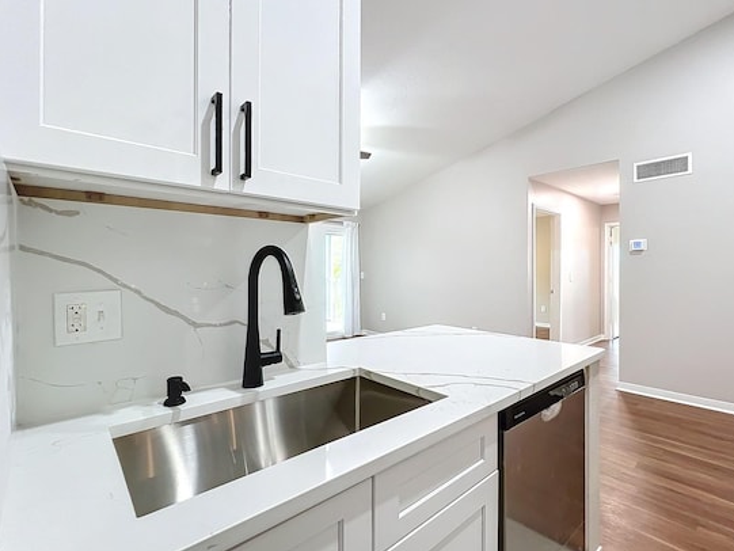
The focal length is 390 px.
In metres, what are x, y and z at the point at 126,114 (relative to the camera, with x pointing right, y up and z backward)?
(-0.44, 0.29, -0.73)

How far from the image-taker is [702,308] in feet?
10.6

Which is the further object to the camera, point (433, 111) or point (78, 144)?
point (433, 111)

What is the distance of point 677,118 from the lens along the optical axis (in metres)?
3.34

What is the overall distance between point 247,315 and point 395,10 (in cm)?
249

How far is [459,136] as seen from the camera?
456 centimetres

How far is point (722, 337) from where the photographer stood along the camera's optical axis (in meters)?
3.14

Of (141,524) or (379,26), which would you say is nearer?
(141,524)

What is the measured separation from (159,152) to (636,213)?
13.6ft

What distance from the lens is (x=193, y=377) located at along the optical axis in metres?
1.12

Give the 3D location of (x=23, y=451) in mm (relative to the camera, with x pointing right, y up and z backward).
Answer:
(-641, -329, -761)

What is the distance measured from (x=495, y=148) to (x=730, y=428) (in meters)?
3.60

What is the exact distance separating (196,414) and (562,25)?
12.0 ft

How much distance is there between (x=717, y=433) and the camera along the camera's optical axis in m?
2.68

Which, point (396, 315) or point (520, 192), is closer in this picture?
point (520, 192)

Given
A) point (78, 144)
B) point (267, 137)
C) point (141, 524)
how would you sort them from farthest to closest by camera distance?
point (267, 137), point (78, 144), point (141, 524)

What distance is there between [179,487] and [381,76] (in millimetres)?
3253

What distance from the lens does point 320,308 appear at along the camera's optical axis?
140 centimetres

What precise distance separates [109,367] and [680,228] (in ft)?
13.9

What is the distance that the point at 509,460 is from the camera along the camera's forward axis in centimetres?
104

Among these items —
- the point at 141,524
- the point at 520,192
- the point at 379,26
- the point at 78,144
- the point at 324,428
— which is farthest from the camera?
the point at 520,192

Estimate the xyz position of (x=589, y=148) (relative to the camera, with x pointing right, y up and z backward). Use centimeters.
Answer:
(233, 133, -392)

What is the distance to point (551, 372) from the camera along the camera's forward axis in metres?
1.21
